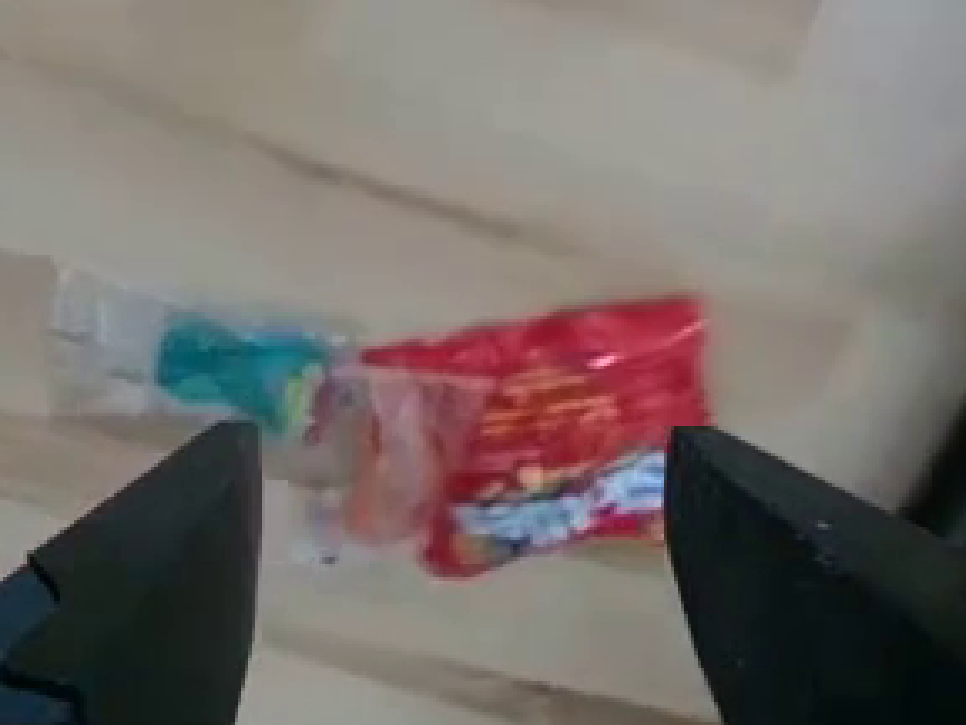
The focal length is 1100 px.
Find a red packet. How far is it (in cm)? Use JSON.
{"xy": [592, 370], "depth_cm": 26.2}
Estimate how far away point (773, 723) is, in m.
0.087
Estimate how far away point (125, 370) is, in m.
0.268
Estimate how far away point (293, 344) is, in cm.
26.4
